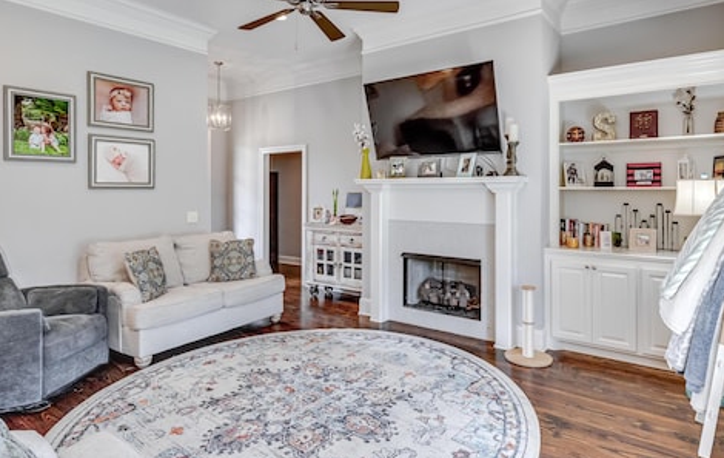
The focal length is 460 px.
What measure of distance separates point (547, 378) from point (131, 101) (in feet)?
14.6

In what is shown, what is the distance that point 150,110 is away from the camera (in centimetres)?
469

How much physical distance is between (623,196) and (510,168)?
3.40ft

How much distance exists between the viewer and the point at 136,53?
4.56m

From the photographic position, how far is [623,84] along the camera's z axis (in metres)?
3.64

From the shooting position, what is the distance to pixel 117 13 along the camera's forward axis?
432 cm

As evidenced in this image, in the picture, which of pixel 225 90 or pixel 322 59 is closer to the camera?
pixel 322 59

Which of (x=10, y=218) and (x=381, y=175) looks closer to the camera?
(x=10, y=218)

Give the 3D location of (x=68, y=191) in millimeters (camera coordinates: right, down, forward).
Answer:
(-2567, -331, 4167)

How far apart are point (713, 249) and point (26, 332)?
396 centimetres

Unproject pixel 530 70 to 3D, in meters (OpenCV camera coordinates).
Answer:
(1.46, -1.37, 3.90)

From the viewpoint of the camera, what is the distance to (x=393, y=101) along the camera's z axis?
15.1 ft

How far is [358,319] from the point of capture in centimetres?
494

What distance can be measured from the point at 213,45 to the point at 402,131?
2.67m

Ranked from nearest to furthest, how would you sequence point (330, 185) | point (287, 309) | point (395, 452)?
1. point (395, 452)
2. point (287, 309)
3. point (330, 185)

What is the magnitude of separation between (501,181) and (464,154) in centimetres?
59

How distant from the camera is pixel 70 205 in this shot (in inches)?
165

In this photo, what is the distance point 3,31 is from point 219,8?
1.71m

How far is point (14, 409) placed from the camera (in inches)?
118

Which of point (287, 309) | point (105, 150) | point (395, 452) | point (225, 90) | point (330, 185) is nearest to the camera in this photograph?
point (395, 452)

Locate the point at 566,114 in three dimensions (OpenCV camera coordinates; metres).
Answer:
(1.87, -1.04, 4.12)

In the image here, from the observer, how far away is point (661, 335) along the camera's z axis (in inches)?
135
